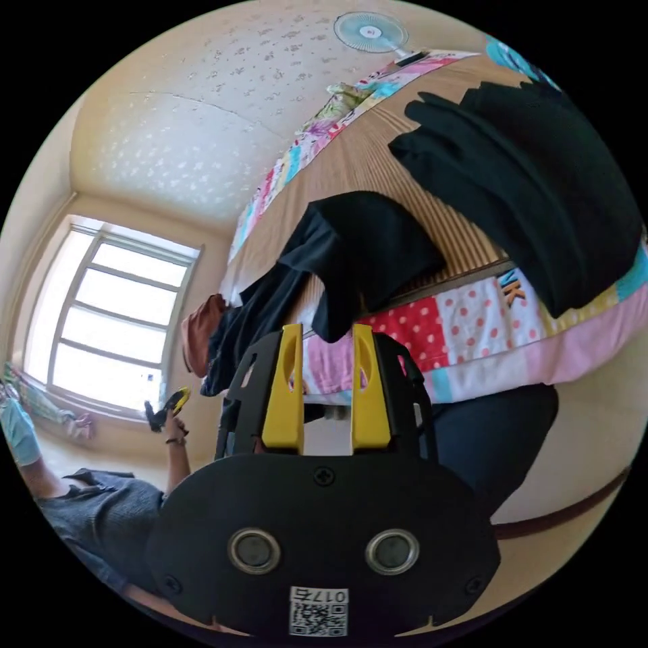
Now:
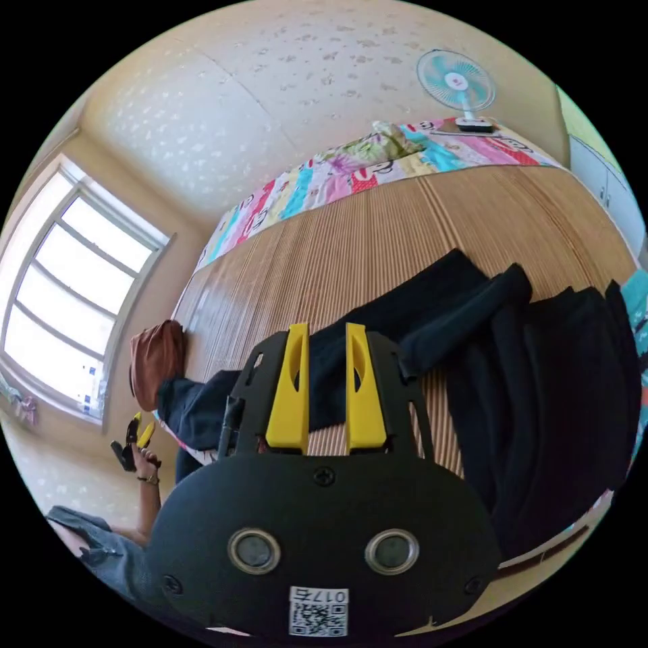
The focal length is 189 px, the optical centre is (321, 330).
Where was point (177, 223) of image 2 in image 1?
[202, 236]
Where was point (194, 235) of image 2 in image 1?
[220, 242]
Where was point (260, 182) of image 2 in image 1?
[262, 175]
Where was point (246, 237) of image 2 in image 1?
[262, 214]
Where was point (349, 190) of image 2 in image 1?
[328, 141]
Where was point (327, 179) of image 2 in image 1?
[312, 145]
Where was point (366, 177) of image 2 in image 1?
[338, 128]
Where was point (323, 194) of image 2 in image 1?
[311, 155]
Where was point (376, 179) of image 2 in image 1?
[344, 124]
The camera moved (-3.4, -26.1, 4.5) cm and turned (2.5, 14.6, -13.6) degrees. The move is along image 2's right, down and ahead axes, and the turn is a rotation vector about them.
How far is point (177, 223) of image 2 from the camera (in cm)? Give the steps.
In image 1: (202, 236)
Lens distortion: too large to triangulate
Depth by eye ≈ 135.8 cm
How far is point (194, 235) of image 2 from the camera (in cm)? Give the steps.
In image 1: (220, 242)
Lens distortion: too large to triangulate
Depth by eye ≈ 151.1 cm
